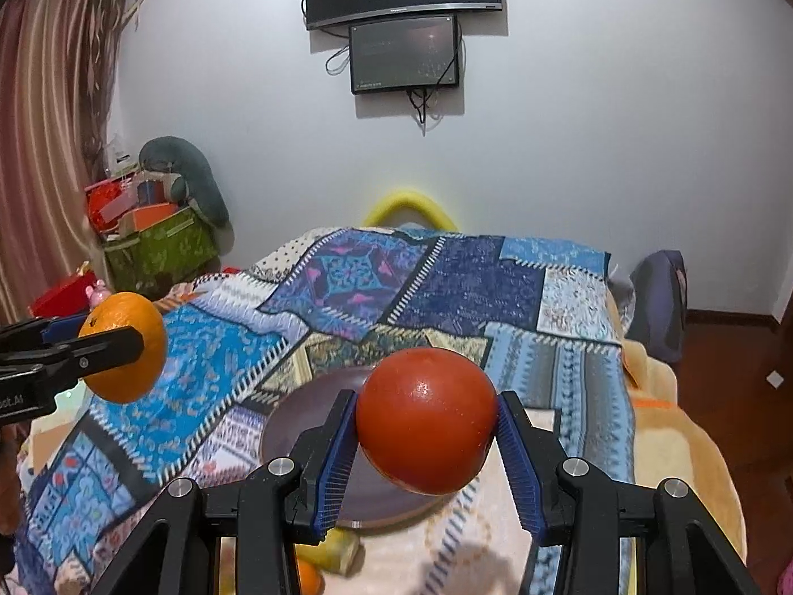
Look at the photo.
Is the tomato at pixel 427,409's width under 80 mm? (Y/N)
Y
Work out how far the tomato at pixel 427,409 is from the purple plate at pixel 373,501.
208 mm
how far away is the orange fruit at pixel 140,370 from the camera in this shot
142 mm
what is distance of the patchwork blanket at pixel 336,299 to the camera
527 mm
